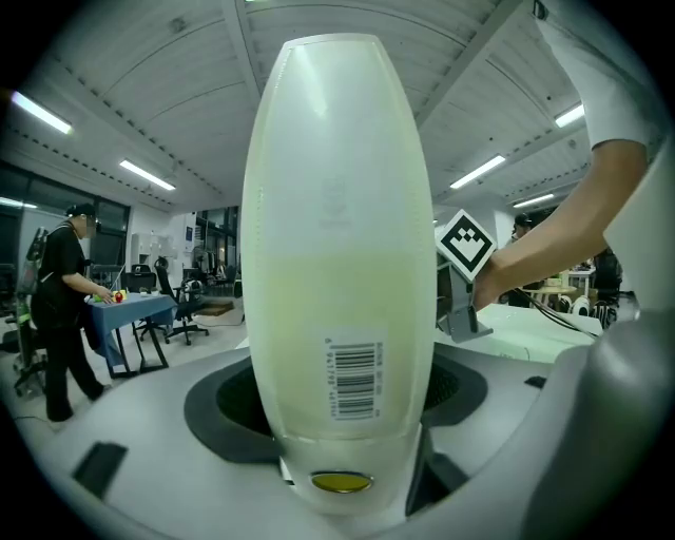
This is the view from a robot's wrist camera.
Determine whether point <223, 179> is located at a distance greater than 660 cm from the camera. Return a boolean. false
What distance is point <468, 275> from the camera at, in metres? about 0.146 m
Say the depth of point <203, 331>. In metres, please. about 1.910 m
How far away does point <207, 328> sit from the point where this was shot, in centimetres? about 208.5 cm
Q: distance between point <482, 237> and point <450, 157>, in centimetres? about 343.5 cm
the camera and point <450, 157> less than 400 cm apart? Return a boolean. true
